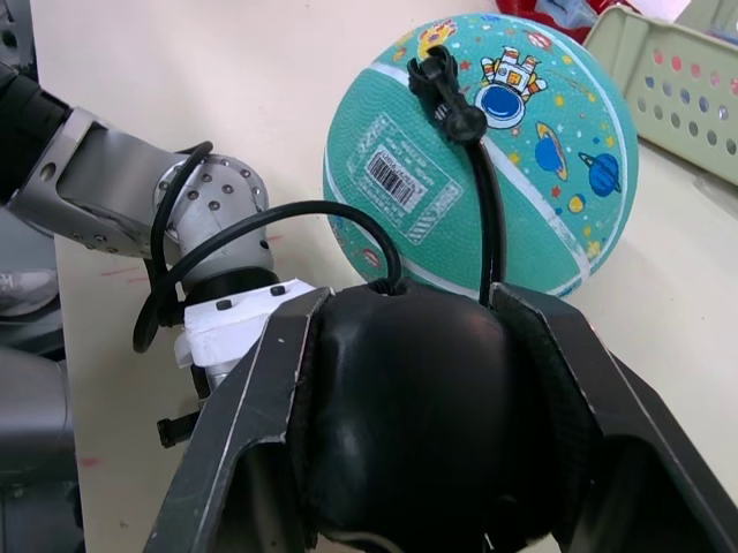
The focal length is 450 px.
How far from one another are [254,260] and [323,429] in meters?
0.171

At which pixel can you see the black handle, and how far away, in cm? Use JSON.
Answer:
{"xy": [415, 416], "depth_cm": 6.6}

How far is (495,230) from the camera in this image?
159mm

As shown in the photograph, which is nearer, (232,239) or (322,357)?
(322,357)

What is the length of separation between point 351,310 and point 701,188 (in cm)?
50.6

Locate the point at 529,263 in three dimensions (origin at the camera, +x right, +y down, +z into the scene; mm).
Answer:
(79, -4, 218)

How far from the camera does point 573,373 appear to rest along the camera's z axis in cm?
6.3

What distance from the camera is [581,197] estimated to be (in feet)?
0.689

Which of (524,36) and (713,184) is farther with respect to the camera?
(713,184)

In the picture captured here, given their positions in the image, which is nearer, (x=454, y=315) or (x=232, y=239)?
(x=454, y=315)

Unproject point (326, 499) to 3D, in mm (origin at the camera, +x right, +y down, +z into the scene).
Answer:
(-6, 32, 63)

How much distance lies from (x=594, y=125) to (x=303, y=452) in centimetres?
20.9

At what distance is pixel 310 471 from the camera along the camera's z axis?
6.5cm

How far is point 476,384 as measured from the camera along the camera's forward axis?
0.224ft

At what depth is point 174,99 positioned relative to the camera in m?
0.412

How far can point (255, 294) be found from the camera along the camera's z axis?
20.4 centimetres

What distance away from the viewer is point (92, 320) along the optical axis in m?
0.254

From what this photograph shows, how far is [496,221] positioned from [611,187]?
0.095 m
